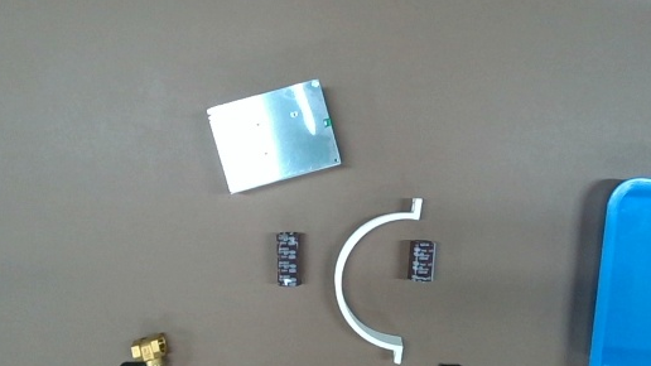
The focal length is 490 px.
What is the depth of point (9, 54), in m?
0.572
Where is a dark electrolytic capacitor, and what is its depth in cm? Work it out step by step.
Location: (423, 261)
Edge pixels: (420, 280), (423, 240)
Span in the image = sqrt((423 - 420)^2 + (280 - 240)^2) = 40 px
True span ≈ 4.7 cm
Distance from the camera = focal length * true span / span in the image = 490 * 4.7 / 40 = 57.6 cm
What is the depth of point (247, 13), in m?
0.575
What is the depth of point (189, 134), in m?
0.584
